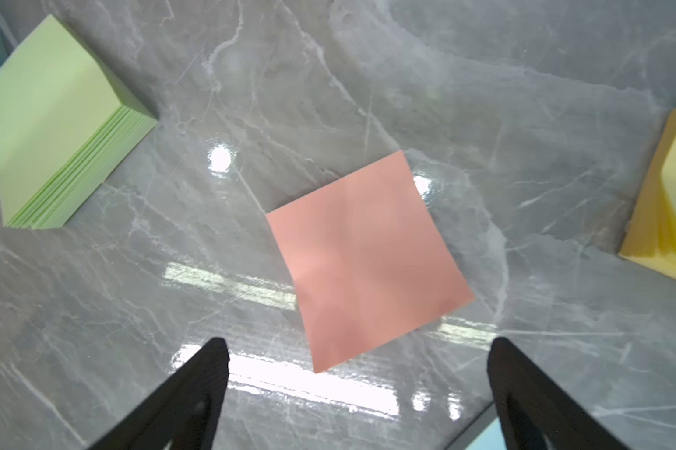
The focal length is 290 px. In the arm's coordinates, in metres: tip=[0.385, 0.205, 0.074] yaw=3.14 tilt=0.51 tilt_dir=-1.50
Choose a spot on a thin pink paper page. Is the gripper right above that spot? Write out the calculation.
Thin pink paper page: at (378, 277)
Going straight down, the gripper lands at: (364, 297)
Offset right in the picture ≈ 0.007 m
Offset up in the picture ≈ 0.009 m
Picture right, in the arm's axes = (cos(yaw), sin(yaw)) = (cos(3.14), sin(3.14)) = (-1.000, 0.002)
Picture up, in the arm's axes = (-sin(yaw), cos(yaw)) = (-0.002, -1.000)
Move = offset right * picture right + offset up * picture up = 0.007 * (-1.000, 0.002) + 0.009 * (-0.002, -1.000) = (-0.007, -0.009) m
Goal = tip + move = (0.385, 0.205) + (-0.007, -0.009) = (0.378, 0.196) m
Length of the move = sqrt((-0.007)^2 + (-0.009)^2) = 0.011 m
Lined up (within 0.02 m)? 0.011 < 0.02, so yes
